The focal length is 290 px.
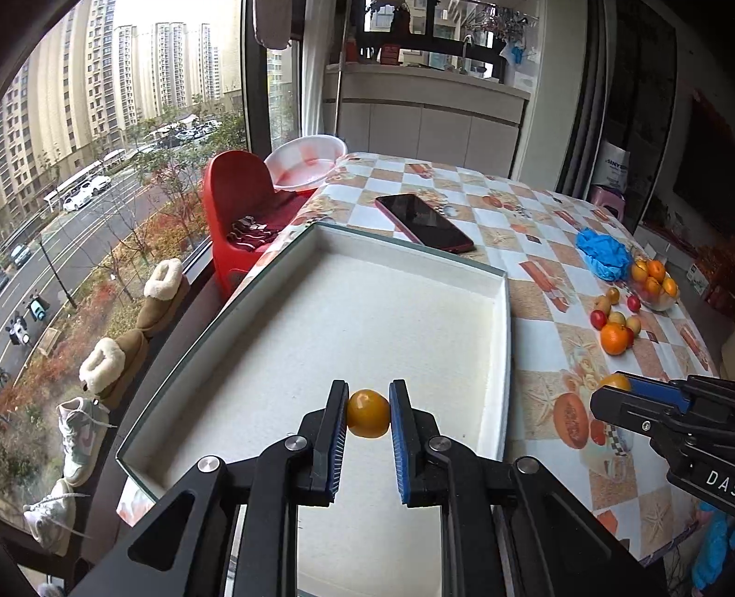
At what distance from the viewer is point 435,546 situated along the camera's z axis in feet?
0.384

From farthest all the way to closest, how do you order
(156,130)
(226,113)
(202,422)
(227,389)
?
(226,113), (156,130), (227,389), (202,422)

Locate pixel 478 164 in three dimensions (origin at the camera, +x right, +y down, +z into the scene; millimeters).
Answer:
(659, -815, 1496)

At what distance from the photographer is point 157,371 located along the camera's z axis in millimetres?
692

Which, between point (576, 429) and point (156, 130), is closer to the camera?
point (576, 429)

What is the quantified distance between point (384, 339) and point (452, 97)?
1599 millimetres

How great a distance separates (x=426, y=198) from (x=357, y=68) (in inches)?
52.48

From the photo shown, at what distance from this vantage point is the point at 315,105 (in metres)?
1.354

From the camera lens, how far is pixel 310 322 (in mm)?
243

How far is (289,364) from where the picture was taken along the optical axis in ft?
0.690

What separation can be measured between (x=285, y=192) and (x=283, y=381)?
993 millimetres

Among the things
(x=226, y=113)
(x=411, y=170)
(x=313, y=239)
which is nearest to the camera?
(x=313, y=239)

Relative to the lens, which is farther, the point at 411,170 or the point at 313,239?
the point at 411,170

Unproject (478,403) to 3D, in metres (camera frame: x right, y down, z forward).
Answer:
(0.083, 0.078, 0.193)

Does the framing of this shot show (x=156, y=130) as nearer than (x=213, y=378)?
No

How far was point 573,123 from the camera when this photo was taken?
1.054 meters

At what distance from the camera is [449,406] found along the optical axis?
191 millimetres

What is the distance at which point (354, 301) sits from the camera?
0.267m

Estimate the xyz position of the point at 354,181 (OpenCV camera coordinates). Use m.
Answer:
(-0.023, -0.215, 0.497)

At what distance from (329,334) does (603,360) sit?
0.287m

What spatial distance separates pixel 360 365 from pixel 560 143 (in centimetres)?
171.7

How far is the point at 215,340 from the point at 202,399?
0.152ft

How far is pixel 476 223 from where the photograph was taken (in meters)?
0.412
